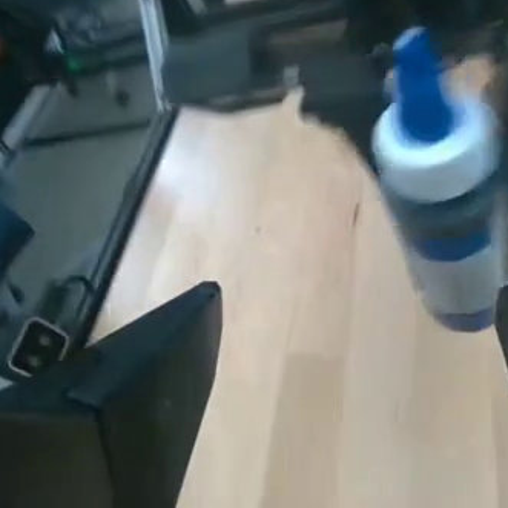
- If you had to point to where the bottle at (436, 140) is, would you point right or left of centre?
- right
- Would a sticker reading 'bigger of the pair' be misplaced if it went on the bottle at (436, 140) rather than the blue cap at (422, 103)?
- no
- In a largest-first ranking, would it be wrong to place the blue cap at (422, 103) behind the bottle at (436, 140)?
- no
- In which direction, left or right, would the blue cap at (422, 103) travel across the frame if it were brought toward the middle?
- left
